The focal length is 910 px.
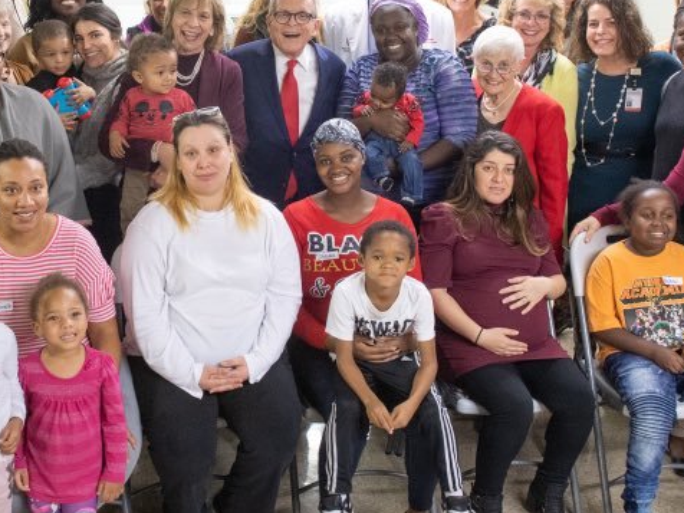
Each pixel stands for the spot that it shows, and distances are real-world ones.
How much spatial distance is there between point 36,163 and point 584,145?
2.33 meters

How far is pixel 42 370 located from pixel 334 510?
1098 millimetres

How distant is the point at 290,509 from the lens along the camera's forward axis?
3344 mm

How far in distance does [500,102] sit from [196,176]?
1342 mm

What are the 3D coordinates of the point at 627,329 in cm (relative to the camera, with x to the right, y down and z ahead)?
(98, 25, 339)

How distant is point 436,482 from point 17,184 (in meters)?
1.69

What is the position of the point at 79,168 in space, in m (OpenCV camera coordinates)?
(-1.03, -0.34, 3.43)

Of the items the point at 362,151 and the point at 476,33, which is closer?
the point at 362,151

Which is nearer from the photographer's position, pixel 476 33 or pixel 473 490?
pixel 473 490

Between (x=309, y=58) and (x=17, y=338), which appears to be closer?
(x=17, y=338)

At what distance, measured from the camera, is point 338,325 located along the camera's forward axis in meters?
2.99

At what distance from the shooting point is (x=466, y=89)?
3508 millimetres

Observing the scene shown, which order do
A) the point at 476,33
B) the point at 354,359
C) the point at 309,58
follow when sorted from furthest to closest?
the point at 476,33
the point at 309,58
the point at 354,359

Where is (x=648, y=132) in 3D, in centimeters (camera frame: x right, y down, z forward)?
(121, -50, 386)

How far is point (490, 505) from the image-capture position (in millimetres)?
3216

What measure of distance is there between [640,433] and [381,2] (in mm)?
1873

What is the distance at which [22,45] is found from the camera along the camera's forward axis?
370cm

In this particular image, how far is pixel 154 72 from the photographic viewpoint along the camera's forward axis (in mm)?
3196

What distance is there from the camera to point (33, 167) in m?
2.50

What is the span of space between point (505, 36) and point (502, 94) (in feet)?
0.71

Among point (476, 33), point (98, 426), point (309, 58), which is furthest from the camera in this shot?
point (476, 33)

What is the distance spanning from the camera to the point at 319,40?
4.19 m

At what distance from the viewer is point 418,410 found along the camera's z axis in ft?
9.98
